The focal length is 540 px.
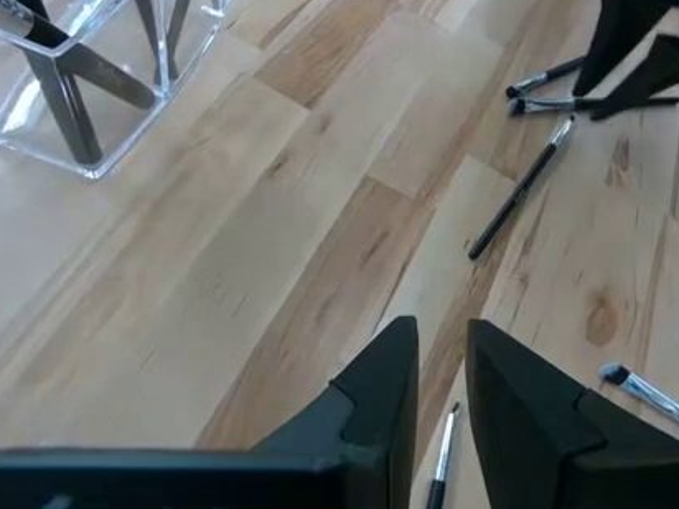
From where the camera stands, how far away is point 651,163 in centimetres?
34.1

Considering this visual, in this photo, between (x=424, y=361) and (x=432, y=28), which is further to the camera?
(x=432, y=28)

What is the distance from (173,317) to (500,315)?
156 mm

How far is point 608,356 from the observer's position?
0.882 feet

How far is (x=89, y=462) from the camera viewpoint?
36 mm

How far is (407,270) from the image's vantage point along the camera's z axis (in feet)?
0.882

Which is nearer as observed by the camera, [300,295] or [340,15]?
[300,295]

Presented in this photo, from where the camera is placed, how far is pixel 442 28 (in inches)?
13.97

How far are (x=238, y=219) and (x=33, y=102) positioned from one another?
4.38 inches

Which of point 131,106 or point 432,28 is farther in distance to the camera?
point 432,28

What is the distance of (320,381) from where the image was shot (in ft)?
0.778

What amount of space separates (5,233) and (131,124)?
0.247 ft

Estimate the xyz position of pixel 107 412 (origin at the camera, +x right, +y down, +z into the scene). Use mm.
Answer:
(-88, 61, 217)

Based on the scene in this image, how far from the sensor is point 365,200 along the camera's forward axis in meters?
0.282

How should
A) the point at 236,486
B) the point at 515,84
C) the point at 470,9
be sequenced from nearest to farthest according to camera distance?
1. the point at 236,486
2. the point at 515,84
3. the point at 470,9

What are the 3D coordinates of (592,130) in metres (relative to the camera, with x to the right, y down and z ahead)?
(0.171, -0.084, 0.343)

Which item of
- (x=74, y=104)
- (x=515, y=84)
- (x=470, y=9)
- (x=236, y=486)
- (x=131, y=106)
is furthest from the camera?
(x=470, y=9)

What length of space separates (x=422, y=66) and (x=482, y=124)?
54 millimetres

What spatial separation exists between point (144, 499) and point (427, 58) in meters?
0.343

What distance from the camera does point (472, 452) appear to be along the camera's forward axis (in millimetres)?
235

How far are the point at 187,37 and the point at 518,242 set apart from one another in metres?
0.217

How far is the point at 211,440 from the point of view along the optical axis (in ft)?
0.717

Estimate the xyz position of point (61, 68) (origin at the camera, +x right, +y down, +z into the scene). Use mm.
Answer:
(-110, -74, 226)
